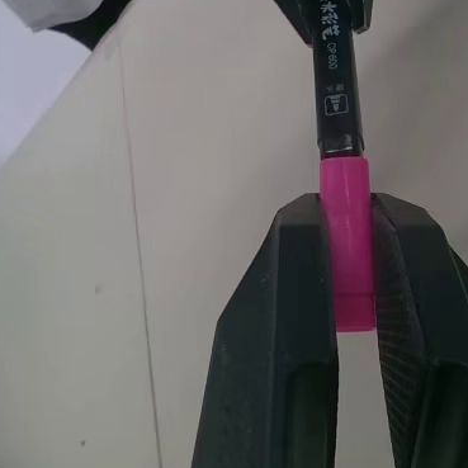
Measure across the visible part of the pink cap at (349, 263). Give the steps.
Actual size ≈ 3.4 cm
Edges: (342, 157), (354, 332)
Size in pixels = √((354 − 342)² + (332 − 157)²) = 175 px
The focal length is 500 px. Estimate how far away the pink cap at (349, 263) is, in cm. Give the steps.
Distance from the camera = focal length × actual size / size in pixels = 500 × 3.4 / 175 = 9.7 cm
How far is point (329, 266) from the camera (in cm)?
7.2
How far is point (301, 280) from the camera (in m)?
0.07
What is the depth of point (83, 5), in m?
0.65
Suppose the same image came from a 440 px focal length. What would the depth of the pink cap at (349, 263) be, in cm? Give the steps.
Distance from the camera = focal length × actual size / size in pixels = 440 × 3.4 / 175 = 8.5 cm
